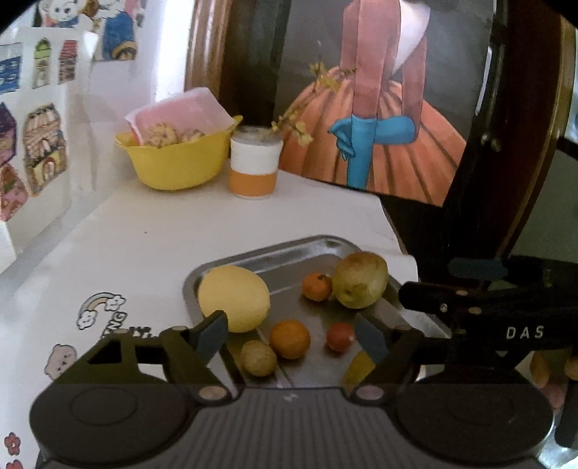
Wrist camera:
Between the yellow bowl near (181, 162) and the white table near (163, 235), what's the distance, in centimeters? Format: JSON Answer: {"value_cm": 11.6}
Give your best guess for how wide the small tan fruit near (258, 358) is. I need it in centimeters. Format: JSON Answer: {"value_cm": 2.7}
